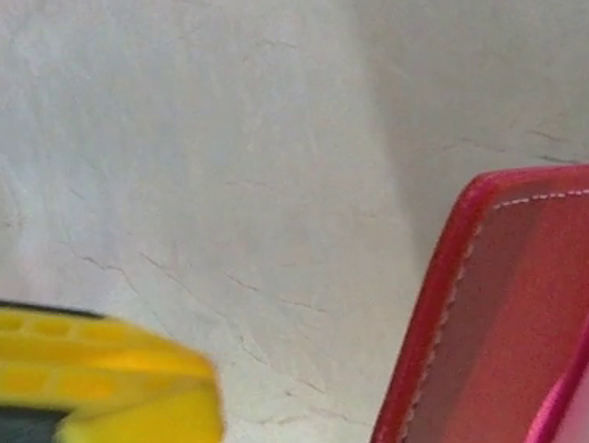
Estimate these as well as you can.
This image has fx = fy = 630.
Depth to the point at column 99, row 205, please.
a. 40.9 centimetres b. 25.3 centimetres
b
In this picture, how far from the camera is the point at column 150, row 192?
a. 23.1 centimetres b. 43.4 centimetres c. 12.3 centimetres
a
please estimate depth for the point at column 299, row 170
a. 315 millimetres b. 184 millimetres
b
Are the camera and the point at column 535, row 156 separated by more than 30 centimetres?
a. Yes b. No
b
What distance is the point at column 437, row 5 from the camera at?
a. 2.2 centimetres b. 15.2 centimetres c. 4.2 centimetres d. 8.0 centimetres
b
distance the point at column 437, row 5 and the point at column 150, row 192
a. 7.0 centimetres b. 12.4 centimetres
b
